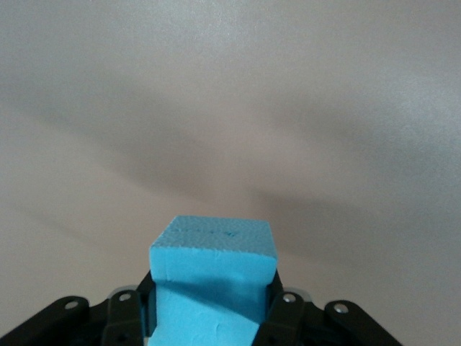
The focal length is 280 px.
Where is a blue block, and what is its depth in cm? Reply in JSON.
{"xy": [213, 264], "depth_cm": 12.1}
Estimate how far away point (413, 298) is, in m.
0.31
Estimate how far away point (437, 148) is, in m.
0.25
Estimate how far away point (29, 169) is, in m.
0.33
